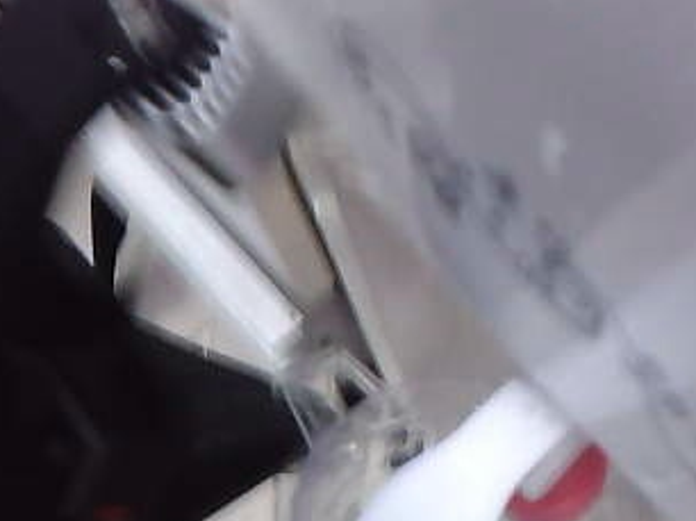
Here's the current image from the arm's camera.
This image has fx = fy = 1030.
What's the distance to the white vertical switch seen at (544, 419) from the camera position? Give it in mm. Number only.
156
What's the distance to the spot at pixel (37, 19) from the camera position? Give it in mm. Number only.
183
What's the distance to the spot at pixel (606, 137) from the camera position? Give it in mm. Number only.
99
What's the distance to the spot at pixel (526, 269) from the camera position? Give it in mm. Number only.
138
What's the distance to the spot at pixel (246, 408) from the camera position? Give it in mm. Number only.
231
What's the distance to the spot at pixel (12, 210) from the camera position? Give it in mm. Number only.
189
